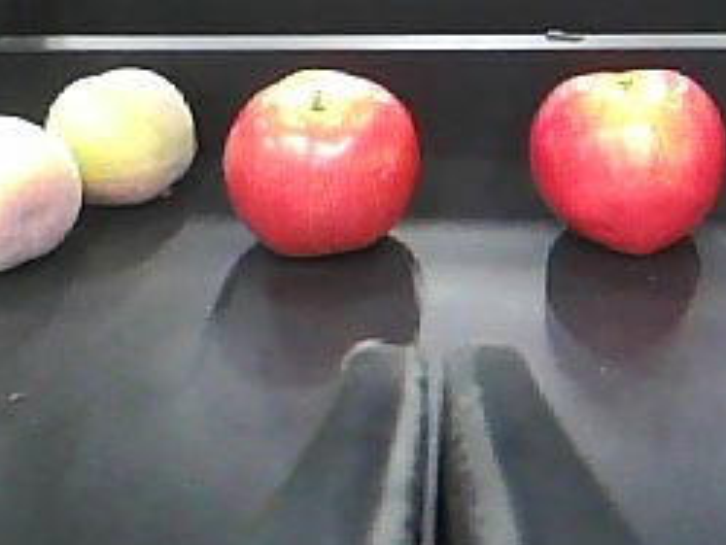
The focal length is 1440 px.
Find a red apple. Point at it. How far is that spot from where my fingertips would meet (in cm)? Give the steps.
Where the fingertips would meet: pixel (431, 456), depth ≈ 12.0 cm
Red apple: pixel (628, 144), depth ≈ 69.2 cm
Ahead = object depth − fingertip depth = 69.2 − 12.0 = 57.2 cm
Right of the fingertips ≈ 9.5 cm
Down from the fingertips ≈ -0.7 cm
Straight-line distance = √(ahead² + right² + down²) = √(57.2² + 9.5² + (-0.7)²) = 58.0 cm
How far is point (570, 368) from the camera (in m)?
0.634
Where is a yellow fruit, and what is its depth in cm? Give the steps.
Pixel: (123, 120)
Edge pixels: (97, 76), (157, 196)
Span in pixels = √((157 − 97)² + (196 − 76)²) = 134 px
Real span ≈ 7.3 cm
Depth = focal length × real span / span in pixels = 1440 × 7.3 / 134 = 78.4 cm
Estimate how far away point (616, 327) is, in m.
0.663
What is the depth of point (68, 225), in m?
0.744
